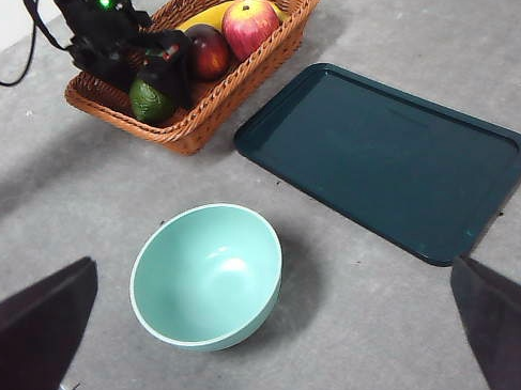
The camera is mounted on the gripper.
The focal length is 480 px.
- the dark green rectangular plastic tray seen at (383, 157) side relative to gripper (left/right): right
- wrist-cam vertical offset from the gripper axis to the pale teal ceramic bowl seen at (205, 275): 7 inches down
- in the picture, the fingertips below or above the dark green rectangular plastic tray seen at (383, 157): below
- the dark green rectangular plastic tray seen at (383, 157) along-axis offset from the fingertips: 13 inches
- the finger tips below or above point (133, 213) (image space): below
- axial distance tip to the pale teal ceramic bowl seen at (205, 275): 10 inches
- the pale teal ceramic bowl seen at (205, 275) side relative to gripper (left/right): left
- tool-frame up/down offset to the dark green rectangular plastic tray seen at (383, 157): 4 inches down
